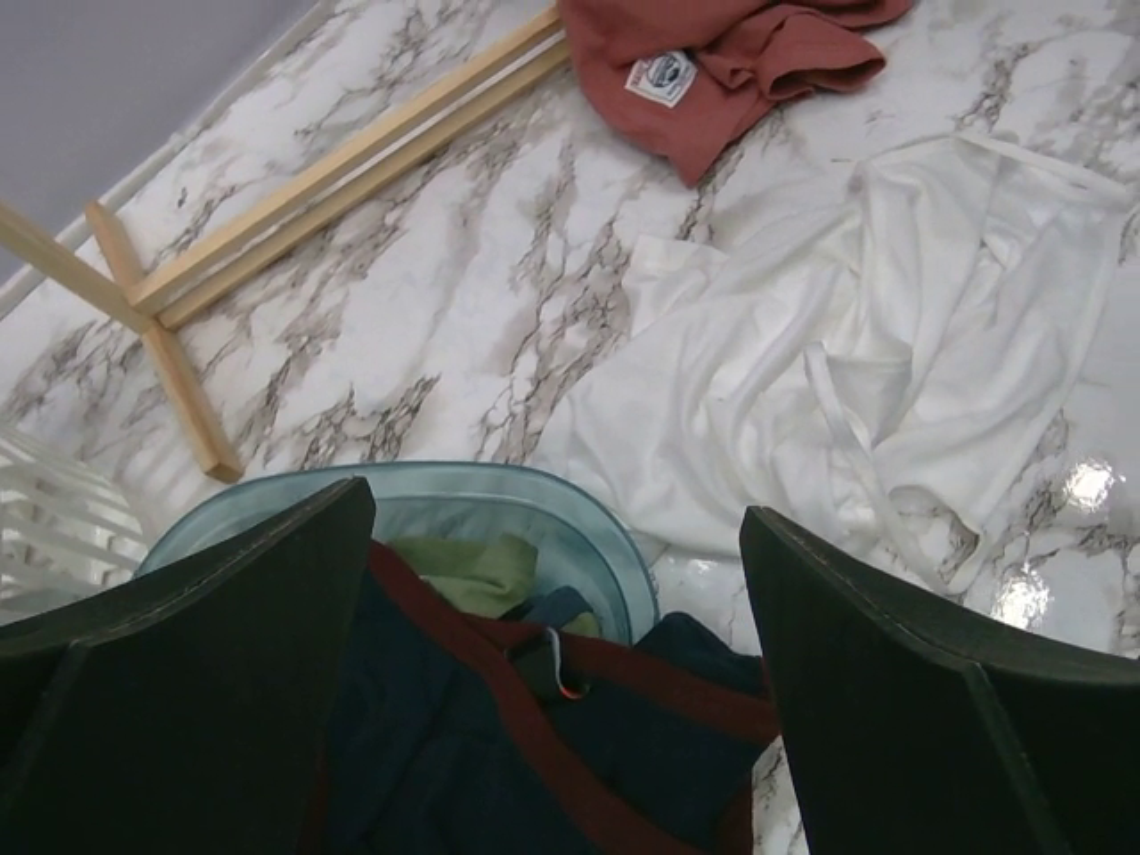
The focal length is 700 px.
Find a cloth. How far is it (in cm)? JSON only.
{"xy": [848, 373], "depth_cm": 33.0}
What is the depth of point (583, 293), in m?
0.44
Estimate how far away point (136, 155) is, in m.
0.57
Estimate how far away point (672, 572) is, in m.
0.36
